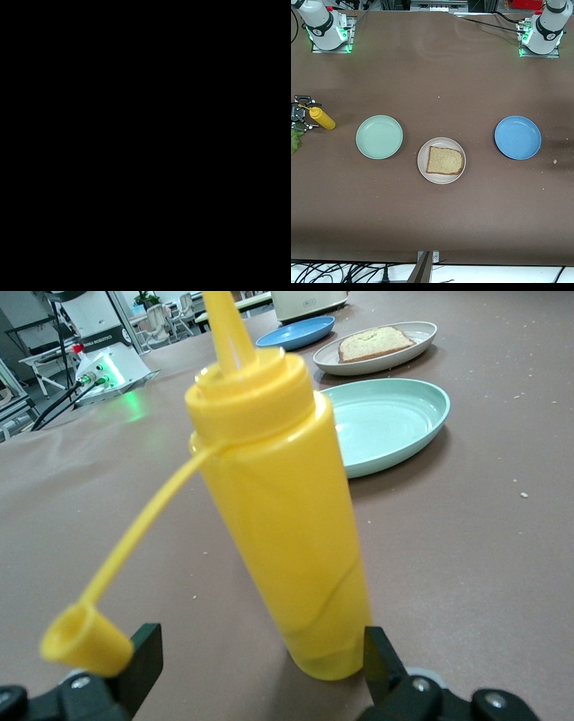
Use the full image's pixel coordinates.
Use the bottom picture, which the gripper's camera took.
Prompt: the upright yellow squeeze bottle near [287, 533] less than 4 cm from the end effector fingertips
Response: No

